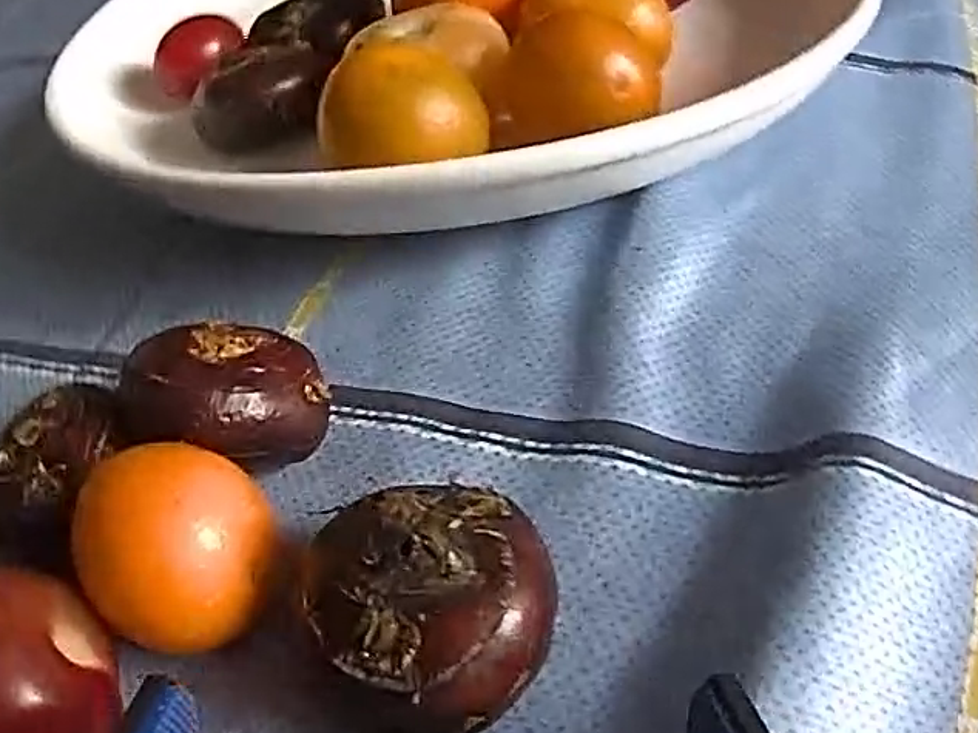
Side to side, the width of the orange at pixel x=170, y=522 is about 3 centimeters.
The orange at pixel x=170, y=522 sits 15 centimeters from the camera.
